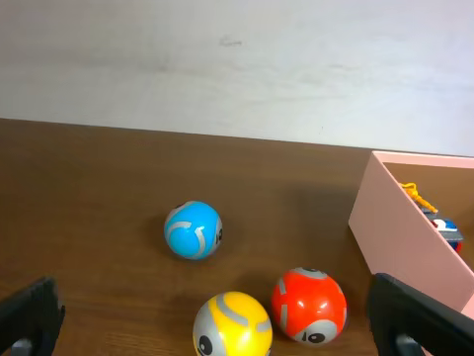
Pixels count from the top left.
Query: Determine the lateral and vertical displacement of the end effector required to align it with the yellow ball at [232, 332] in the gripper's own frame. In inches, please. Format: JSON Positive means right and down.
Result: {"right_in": 0.4, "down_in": 4.6}
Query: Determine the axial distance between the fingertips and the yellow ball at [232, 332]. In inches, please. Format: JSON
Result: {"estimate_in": 3.1}
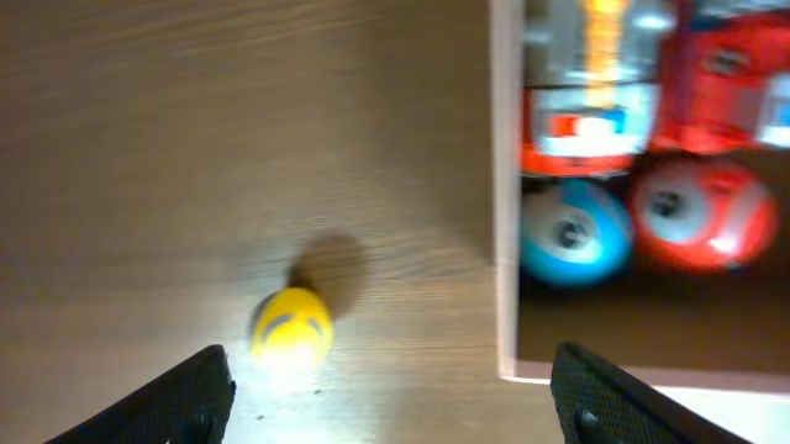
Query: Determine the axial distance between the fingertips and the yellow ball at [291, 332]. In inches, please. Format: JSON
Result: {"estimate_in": 5.4}
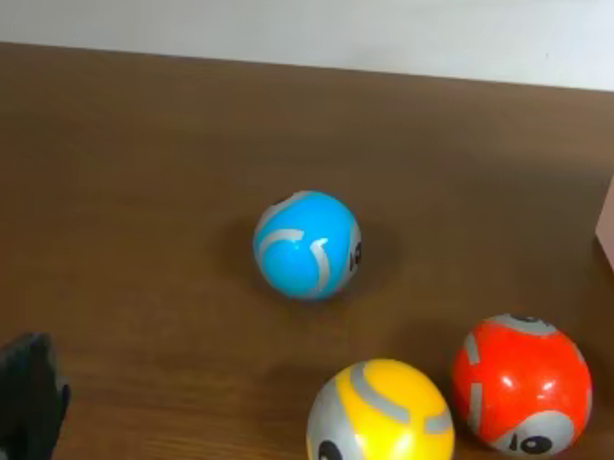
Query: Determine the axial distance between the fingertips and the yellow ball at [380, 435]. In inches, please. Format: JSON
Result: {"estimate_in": 3.1}
